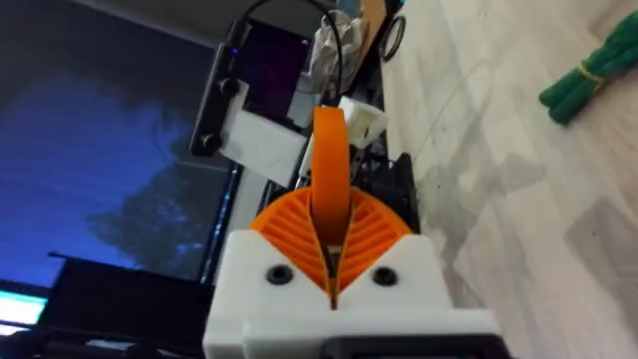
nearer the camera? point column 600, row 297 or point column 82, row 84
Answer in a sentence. That's point column 600, row 297.
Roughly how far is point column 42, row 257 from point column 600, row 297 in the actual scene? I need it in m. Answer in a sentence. I'd say 2.59m.
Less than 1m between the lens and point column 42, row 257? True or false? False.
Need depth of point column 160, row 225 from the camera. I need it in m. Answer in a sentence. It's 2.31m away.
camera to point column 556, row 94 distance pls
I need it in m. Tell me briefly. 0.30m.
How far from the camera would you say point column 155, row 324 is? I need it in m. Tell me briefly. Close to 1.70m.
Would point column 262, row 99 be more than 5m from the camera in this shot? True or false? False.
